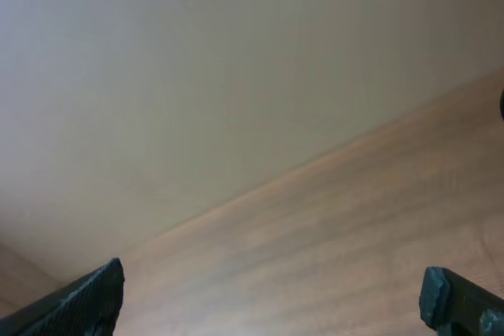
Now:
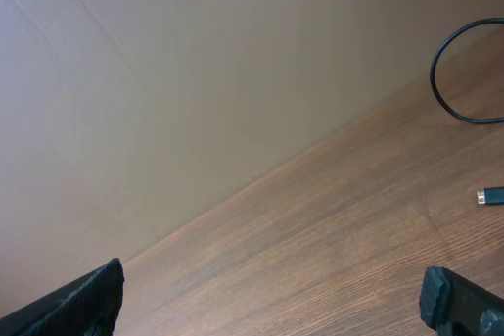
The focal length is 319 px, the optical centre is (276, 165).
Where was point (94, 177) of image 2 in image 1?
[143, 154]
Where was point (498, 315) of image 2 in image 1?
on the gripper
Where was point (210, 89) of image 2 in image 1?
[263, 79]
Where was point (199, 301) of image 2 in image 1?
[248, 285]
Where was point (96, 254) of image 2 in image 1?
[140, 221]
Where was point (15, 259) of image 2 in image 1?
[68, 220]
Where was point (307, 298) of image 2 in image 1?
[358, 303]
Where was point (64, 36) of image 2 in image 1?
[122, 18]
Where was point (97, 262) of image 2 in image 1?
[141, 228]
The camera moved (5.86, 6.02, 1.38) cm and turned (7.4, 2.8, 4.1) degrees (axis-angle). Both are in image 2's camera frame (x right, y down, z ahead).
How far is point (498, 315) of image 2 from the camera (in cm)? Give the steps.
Match in image 1: it moves with the camera, so can't triangulate
Depth by eye ≈ 6.6 cm
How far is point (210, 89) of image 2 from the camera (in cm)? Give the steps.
Match in image 1: (263, 79)
Lens distortion: small
Without the rotation = (263, 79) rotated by (-7.4, -2.8, -4.1) degrees = (243, 123)
Parallax in y = 123 − 89 = 34 px
Pixels from centre = 123 − 165 = -42 px
Depth = (focal length × move down − pixels from centre × move ahead) ÷ parallax = (319 × 6.02 − (-42) × 1.38) ÷ 34 = (1920.38 − (-57.96)) ÷ 34 = 1978.34 ÷ 34 = 58.2 cm
